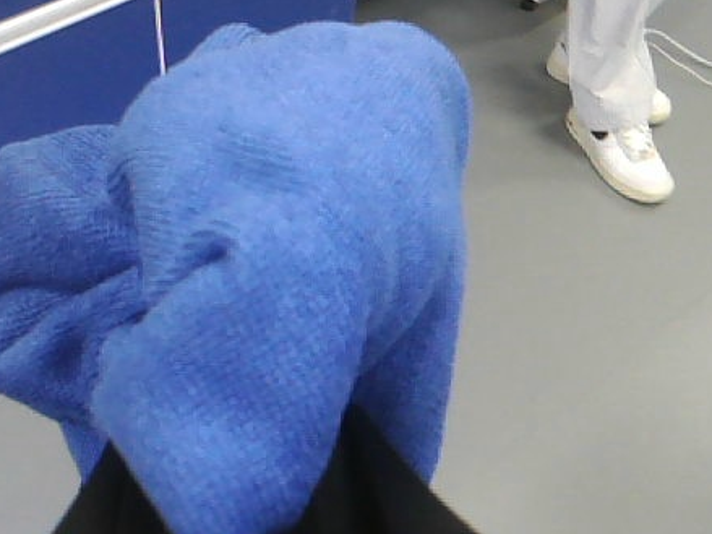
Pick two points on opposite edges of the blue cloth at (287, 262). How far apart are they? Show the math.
True size ≈ 8.7 cm
Edges: (73, 453), (469, 100)
Apparent size = sqrt((469 - 73)^2 + (453 - 100)^2) = 530 px
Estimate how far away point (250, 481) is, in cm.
8.4
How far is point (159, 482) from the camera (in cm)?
8.5
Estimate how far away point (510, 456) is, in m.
1.205
